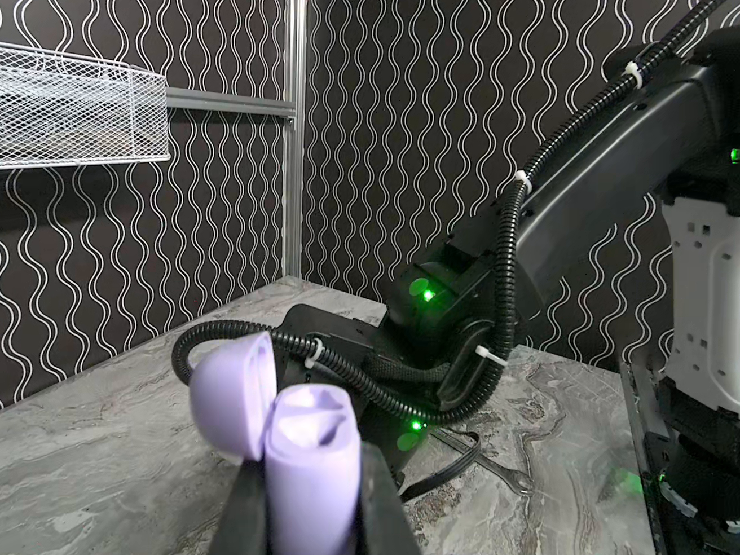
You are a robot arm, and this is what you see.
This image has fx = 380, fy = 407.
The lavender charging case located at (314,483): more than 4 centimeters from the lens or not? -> yes
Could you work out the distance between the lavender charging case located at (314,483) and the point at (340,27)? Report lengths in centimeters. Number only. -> 93.3
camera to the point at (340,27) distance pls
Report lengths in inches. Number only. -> 32.2
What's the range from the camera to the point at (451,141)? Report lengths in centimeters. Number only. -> 77.0
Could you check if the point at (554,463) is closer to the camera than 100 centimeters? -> yes
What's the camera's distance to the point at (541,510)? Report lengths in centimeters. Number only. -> 44.6
